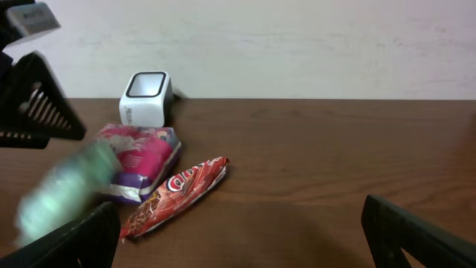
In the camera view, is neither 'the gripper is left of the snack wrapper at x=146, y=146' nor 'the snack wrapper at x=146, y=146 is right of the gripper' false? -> no
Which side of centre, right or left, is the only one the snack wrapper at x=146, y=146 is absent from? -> right
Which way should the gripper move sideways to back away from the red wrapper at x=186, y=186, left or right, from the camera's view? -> right
